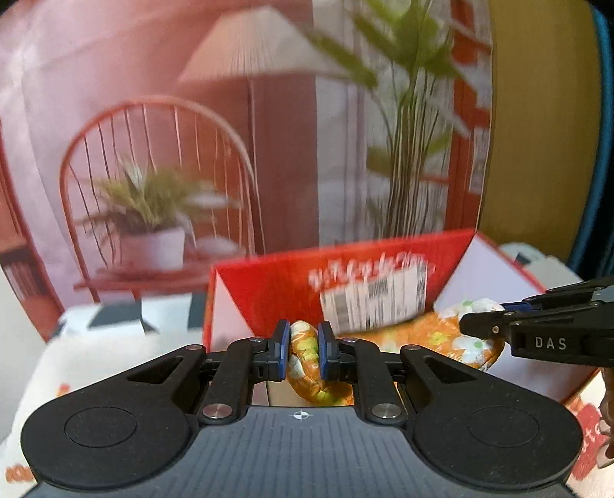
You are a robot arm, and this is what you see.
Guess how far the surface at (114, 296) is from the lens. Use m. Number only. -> 0.559
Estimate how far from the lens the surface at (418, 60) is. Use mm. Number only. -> 403
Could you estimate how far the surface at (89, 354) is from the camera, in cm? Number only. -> 32.1
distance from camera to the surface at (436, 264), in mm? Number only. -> 317
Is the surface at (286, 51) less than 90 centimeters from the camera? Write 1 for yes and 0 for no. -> 1
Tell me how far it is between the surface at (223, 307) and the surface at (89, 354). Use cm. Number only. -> 27.3
